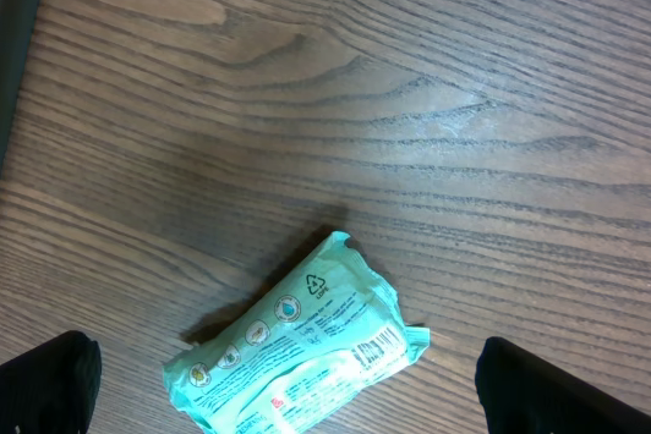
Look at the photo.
| lateral correction for the green packet | right by 0.7 in |
| the barcode label distance (gripper tips) | 4.6 in |
| the green packet depth along approach from the jaw tips | 3.0 in |
